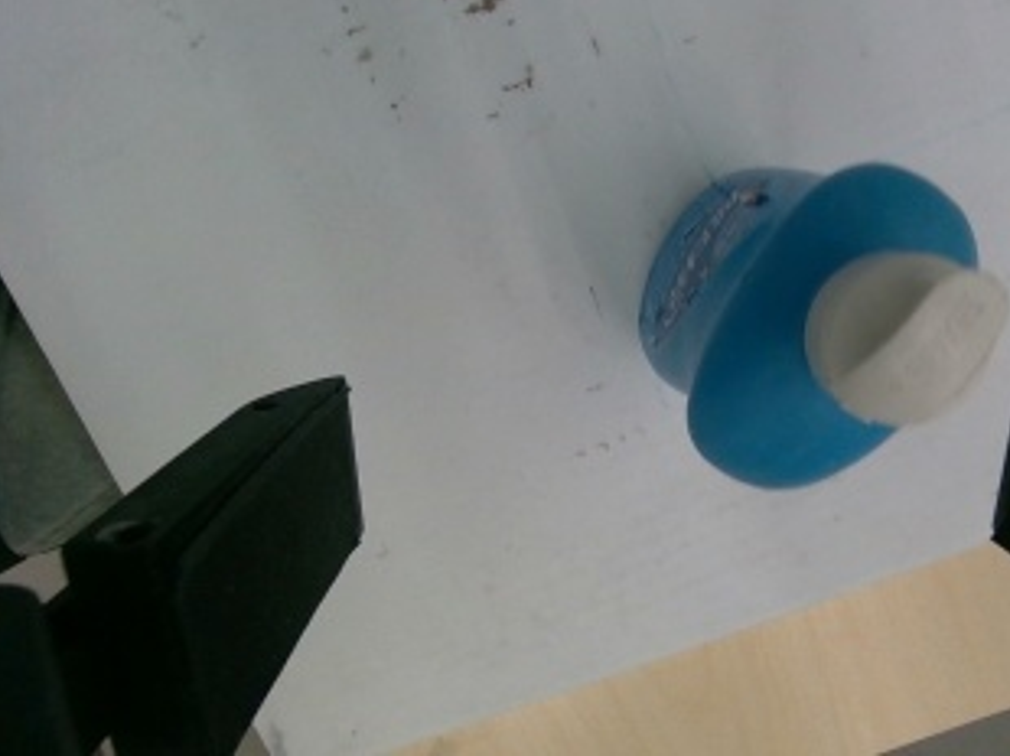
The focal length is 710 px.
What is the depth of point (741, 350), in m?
0.160
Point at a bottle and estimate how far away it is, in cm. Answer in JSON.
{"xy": [825, 307], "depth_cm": 13.6}
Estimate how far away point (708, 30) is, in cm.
29.5
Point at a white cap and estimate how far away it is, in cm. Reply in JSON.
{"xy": [907, 311], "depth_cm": 12.3}
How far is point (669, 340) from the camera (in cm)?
23.9
